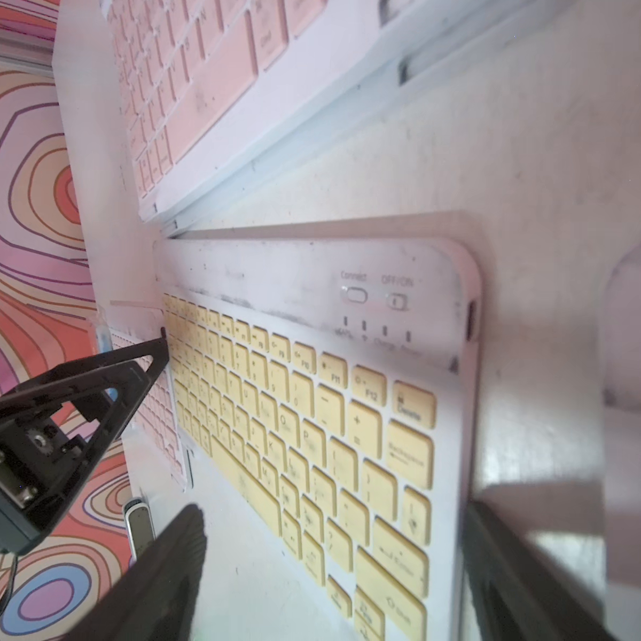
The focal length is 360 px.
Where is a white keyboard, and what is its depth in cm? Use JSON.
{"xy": [321, 337], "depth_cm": 13.2}
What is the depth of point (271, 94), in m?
0.110
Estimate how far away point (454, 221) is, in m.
0.088
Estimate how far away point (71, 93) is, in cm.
44.0
